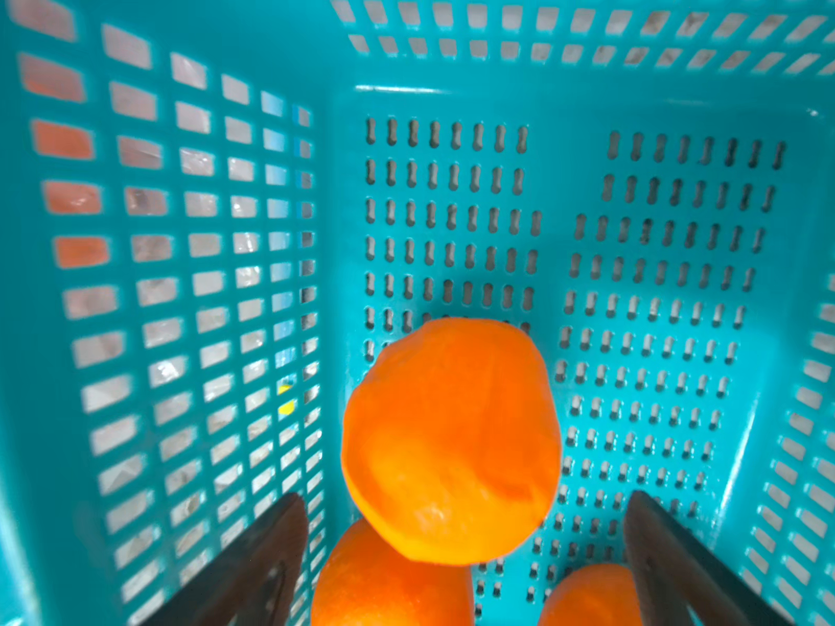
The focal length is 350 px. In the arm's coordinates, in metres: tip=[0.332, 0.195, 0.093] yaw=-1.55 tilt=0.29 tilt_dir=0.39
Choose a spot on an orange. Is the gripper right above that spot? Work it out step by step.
Orange: pixel (450, 457)
Going straight down, the gripper lands at: (467, 511)
Gap right in the picture ≈ -0.005 m
Gap up in the picture ≈ 0.013 m
Picture right, in the arm's axes = (cos(yaw), sin(yaw)) = (cos(-1.55), sin(-1.55)) = (0.021, -1.000)
Picture up, in the arm's axes = (-sin(yaw), cos(yaw)) = (1.000, 0.021)
Move = gap right × picture right + gap up × picture up = -0.005 × (0.021, -1.000) + 0.013 × (1.000, 0.021) = (0.013, 0.005) m
New position = tip + move = (0.332, 0.195) + (0.013, 0.005) = (0.345, 0.200) m
Distance to move = √(0.013² + 0.005²) = 0.014 m
Lined up (within 0.02 m)? 0.014 < 0.02, so yes
